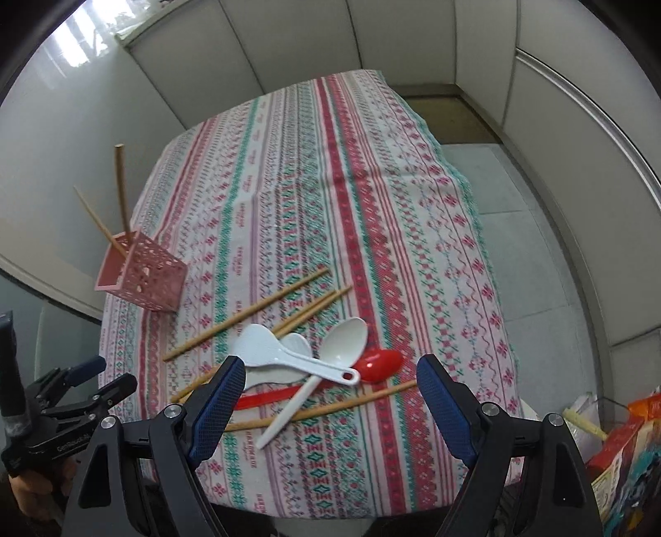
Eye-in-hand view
(1) Is the striped patterned tablecloth at 372,198 farther from the camera than the point at 374,464?
Solution: yep
(2) Out of the point at 272,129 and the point at 364,337, which is closer in?
Solution: point at 364,337
(3) From the camera, how far is the point at 386,121 (inches)? Roughly is fine. Number only.
Solution: 14
(4) Estimate how far from the lens the point at 345,500 is. (in inches) Roughly is fine. Number only.
Solution: 7
(5) Answer this for the image: the point at 301,352 closer to the camera than the point at 478,173?
Solution: yep
(6) What's the straight distance from the point at 301,352 over to the striped patterned tablecloth at 372,198 (inches)? Roughly is fine. Number only.
Solution: 8
